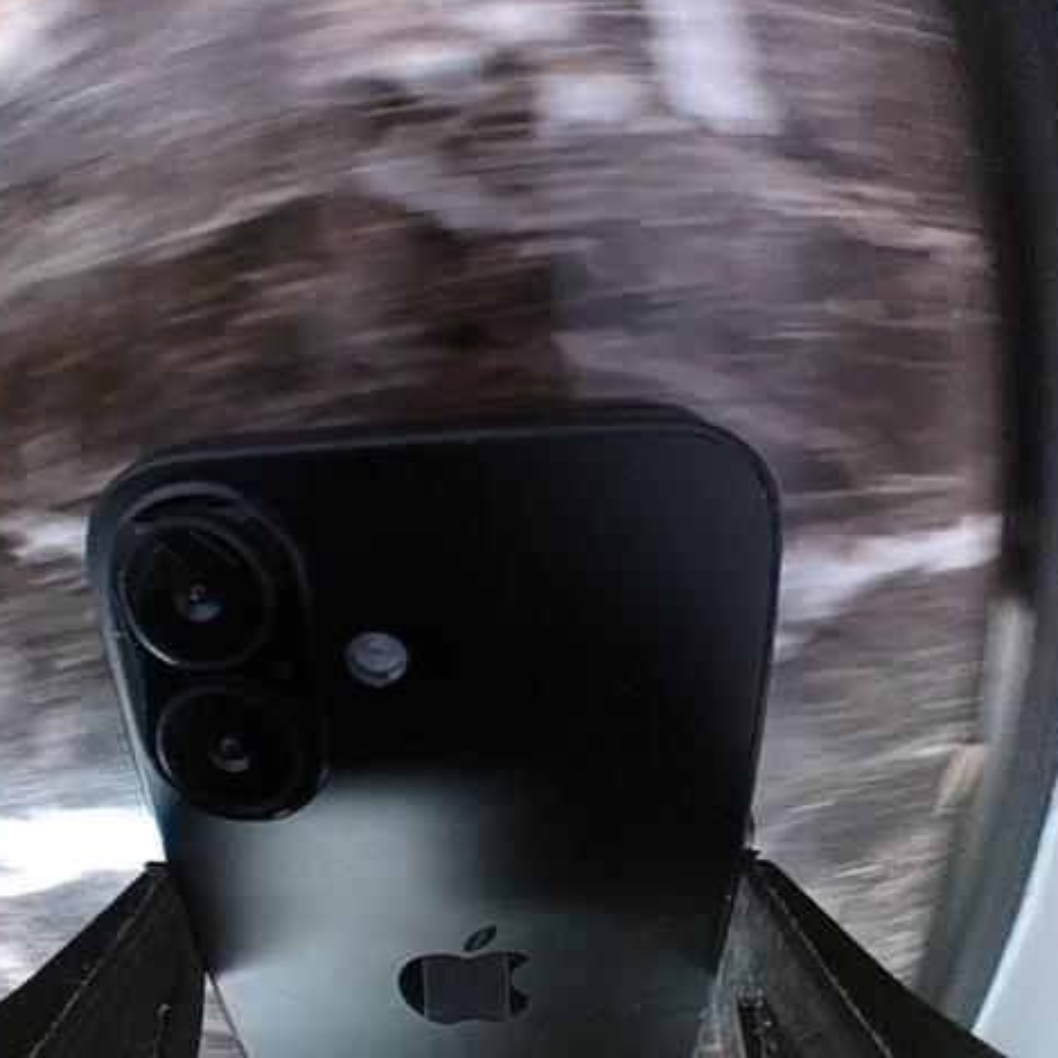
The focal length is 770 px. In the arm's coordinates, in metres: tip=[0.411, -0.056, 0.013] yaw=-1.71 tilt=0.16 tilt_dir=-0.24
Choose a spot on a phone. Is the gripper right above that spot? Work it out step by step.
Phone: at (441, 673)
Where the gripper would land: (460, 911)
Gap right in the image ≈ -0.002 m
Gap up in the image ≈ 0.041 m
Image right, in the arm's axes = (cos(yaw), sin(yaw)) = (cos(-1.71), sin(-1.71)) = (-0.139, -0.990)
Image up, in the arm's axes = (-sin(yaw), cos(yaw)) = (0.990, -0.139)
Move = gap right × image right + gap up × image up = -0.002 × (-0.139, -0.990) + 0.041 × (0.990, -0.139) = (0.041, -0.004) m
Goal = tip + move = (0.411, -0.056) + (0.041, -0.004) = (0.452, -0.060) m
Distance to move = √(0.041² + (-0.004)²) = 0.041 m
Lined up (within 0.02 m)? 0.041 ≥ 0.02, so no
